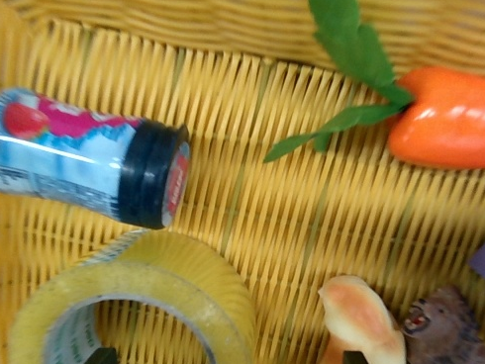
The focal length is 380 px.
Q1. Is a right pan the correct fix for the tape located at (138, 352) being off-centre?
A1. no

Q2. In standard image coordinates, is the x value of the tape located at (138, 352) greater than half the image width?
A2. no

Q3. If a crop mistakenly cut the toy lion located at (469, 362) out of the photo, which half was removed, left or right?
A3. right

